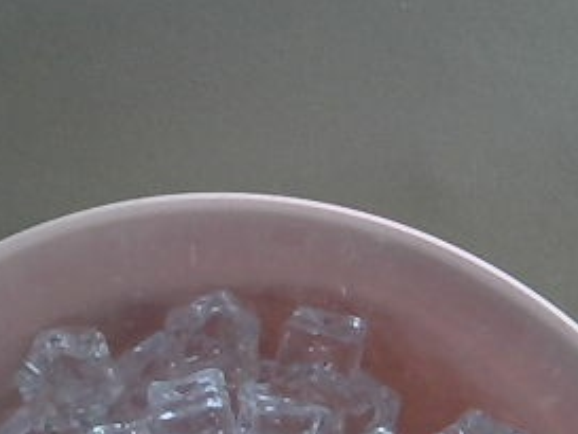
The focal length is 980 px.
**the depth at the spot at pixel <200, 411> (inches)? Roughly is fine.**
Around 9 in.

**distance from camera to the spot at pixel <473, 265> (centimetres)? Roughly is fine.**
Its depth is about 18 cm.

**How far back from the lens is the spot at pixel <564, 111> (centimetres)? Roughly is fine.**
Somewhere near 29 cm.

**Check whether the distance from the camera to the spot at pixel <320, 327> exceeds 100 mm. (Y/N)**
Y

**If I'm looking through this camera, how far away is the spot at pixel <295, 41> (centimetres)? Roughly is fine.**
About 30 cm from the camera.

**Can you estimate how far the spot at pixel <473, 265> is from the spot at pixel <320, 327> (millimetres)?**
Around 64 mm, point to point.

